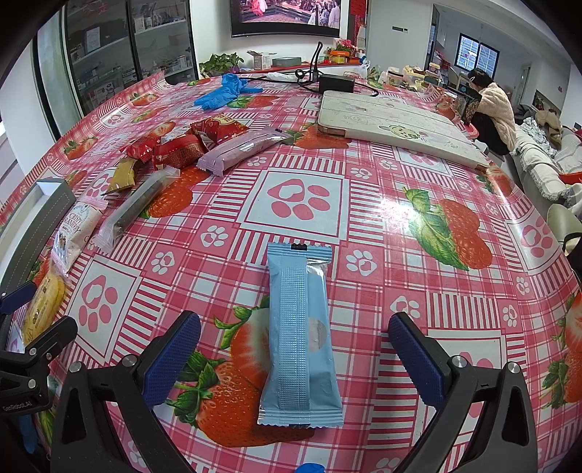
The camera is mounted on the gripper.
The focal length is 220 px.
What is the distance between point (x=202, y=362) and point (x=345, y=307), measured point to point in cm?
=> 8 cm
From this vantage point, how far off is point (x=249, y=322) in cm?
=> 11 cm
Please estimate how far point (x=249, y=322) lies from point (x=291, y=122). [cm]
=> 24 cm
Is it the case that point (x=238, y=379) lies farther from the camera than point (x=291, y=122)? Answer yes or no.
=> No
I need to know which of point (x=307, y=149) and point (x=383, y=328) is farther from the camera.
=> Point (x=307, y=149)
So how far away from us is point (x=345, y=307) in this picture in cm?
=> 12 cm
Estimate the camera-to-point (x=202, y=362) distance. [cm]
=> 10 cm
